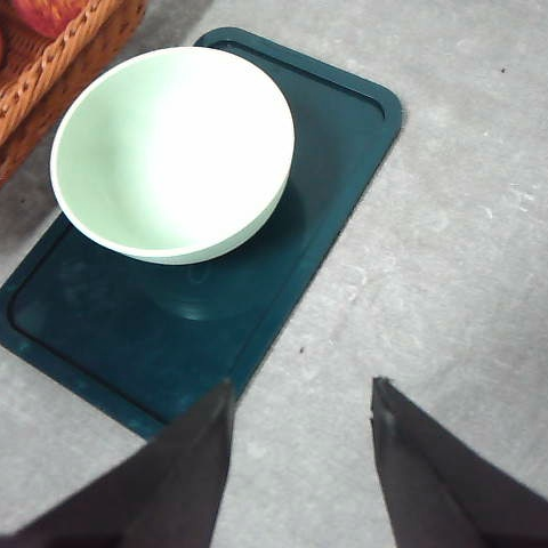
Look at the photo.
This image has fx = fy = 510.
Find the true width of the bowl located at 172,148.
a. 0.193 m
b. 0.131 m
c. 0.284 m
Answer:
b. 0.131 m
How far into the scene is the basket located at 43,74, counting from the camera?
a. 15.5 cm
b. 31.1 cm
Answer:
b. 31.1 cm
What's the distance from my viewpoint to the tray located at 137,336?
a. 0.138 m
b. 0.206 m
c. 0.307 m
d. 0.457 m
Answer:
c. 0.307 m
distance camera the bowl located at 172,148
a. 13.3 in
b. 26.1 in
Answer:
a. 13.3 in
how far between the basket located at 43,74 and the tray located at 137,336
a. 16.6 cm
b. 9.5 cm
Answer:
a. 16.6 cm
